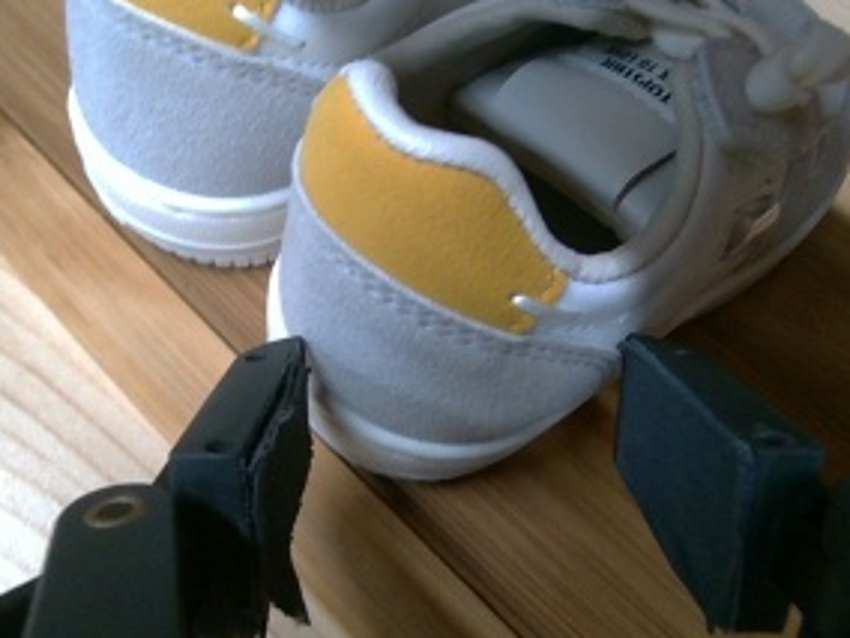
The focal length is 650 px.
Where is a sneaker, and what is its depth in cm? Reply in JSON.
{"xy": [573, 163], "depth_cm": 10.9}
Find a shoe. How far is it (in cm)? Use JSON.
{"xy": [205, 58], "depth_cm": 10.3}
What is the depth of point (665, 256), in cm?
8.6
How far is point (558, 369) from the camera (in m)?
0.091
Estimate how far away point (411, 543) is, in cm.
12.4
